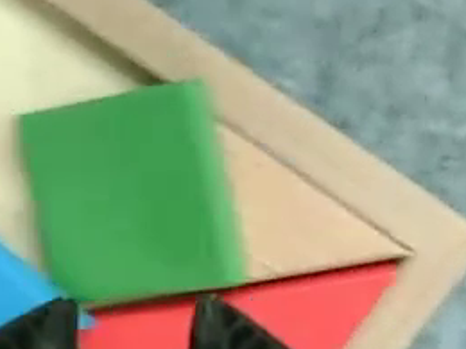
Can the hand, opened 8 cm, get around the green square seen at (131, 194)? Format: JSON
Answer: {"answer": true}
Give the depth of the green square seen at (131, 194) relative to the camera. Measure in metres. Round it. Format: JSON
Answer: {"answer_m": 0.14}
